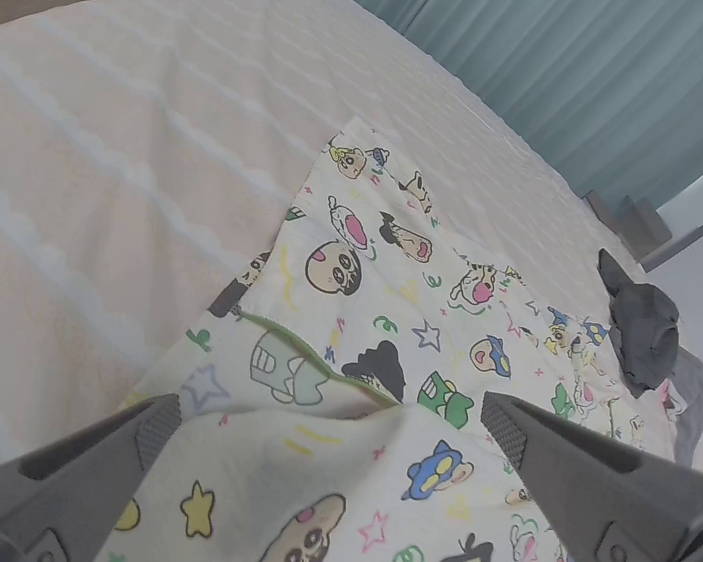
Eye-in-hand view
Q1. Depth reading at point (312, 140)?
A) 29.7 centimeters
B) 84.9 centimeters
C) 50.2 centimeters
A1. A

Q2. distance from camera to point (125, 128)?
A) 9.2 centimeters
B) 18.3 centimeters
A2. B

Q3. I'd like the distance from the camera to point (295, 49).
A) 297.5 centimeters
B) 39.7 centimeters
C) 152.0 centimeters
D) 77.6 centimeters
A3. B

Q4. Could you check which is nearer to the camera, point (406, 7) or point (298, 525)?
A) point (298, 525)
B) point (406, 7)
A4. A

Q5. Point (97, 409) closer than 5 centimeters to the lens?
A) Yes
B) No
A5. B

Q6. i need the depth for point (39, 271)
A) 6.0 centimeters
B) 11.8 centimeters
A6. B

Q7. Quick check: how far is point (97, 409) from point (295, 49)?
A) 49.3 centimeters
B) 103.0 centimeters
C) 214.9 centimeters
A7. A

